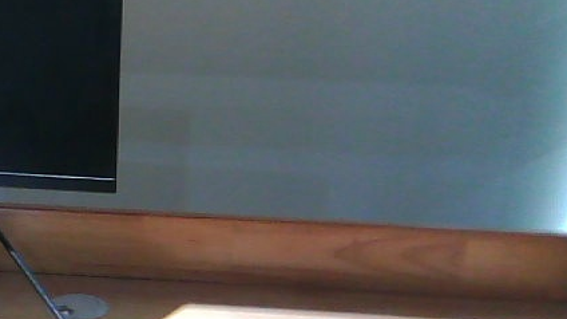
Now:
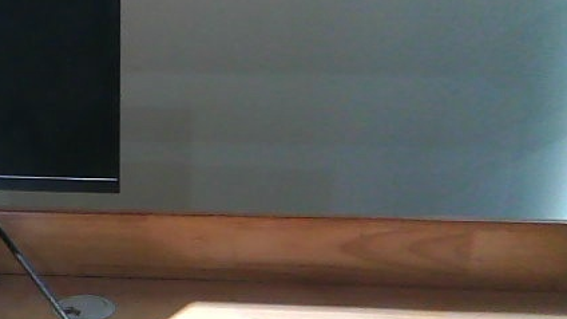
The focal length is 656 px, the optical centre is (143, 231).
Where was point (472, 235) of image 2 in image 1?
[465, 243]
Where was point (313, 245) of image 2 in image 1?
[307, 250]
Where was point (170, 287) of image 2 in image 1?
[164, 288]
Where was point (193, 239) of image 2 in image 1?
[188, 240]
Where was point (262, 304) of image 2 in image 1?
[255, 308]
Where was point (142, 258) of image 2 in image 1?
[136, 258]
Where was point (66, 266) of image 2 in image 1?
[60, 264]
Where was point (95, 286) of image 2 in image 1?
[89, 285]
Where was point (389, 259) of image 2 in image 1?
[383, 265]
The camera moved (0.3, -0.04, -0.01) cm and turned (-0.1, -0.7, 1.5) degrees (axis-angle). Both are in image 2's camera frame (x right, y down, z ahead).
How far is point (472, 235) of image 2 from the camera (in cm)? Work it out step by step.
Match in image 1: (465, 243)
Lens distortion: small
With the camera's turn undone = (465, 243) rotated by (0.1, 0.7, -1.5) degrees = (475, 233)
Parallax in x = 475 - 472 = 3 px, too small to triangulate
Depth by eye ≈ 72.6 cm
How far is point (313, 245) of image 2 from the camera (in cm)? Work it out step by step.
Match in image 1: (307, 250)
Lens distortion: small
With the camera's turn undone = (307, 250) rotated by (0.1, 0.7, -1.5) degrees = (316, 244)
Parallax in x = 316 - 313 = 3 px, too small to triangulate
Depth by eye ≈ 74.5 cm
